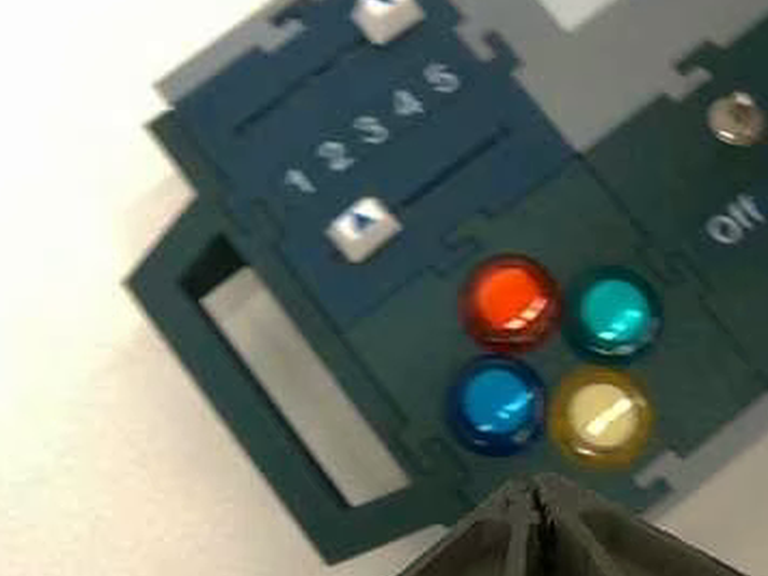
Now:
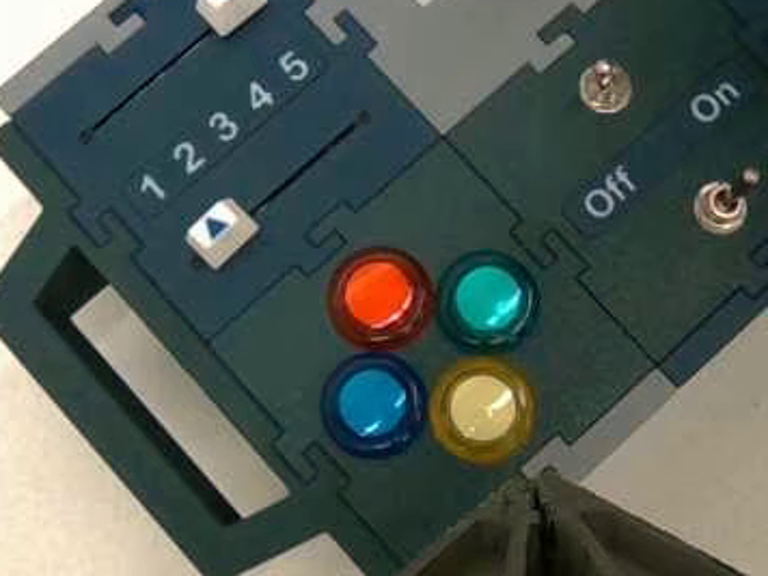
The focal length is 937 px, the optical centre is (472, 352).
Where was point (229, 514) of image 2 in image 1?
[349, 499]
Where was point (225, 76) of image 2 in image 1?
[376, 83]
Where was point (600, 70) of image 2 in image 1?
[737, 102]
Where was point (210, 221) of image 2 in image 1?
[358, 216]
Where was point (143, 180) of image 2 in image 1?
[289, 174]
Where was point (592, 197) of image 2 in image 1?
[718, 223]
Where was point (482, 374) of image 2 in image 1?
[602, 383]
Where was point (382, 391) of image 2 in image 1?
[505, 391]
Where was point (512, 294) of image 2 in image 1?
[636, 309]
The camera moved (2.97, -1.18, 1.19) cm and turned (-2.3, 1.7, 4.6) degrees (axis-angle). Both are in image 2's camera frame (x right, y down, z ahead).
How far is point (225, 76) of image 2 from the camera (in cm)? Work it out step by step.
Same point in image 1: (376, 83)
Lens distortion: small
Corrected for the turn = (376, 83) rotated by (2.3, -1.7, -4.6) degrees = (323, 51)
Shift in x = 323 - 225 = 98 px
Pixels from centre = 323 - 472 = -149 px
Depth = (focal length * move right - pixels from centre * move ahead) / shift = (937 * 2.97 - (-149) * 1.19) / 98 = (2782.89 - (-177.31)) / 98 = 2960.2 / 98 = 30.2 cm
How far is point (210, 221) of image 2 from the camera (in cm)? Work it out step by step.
Same point in image 1: (358, 216)
Lens distortion: small
Corrected for the turn = (358, 216) rotated by (2.3, -1.7, -4.6) degrees = (317, 188)
Shift in x = 317 - 210 = 107 px
Pixels from centre = 317 - 472 = -155 px
Depth = (focal length * move right - pixels from centre * move ahead) / shift = (937 * 2.97 - (-155) * 1.19) / 107 = (2782.89 - (-184.45)) / 107 = 2967.34 / 107 = 27.7 cm
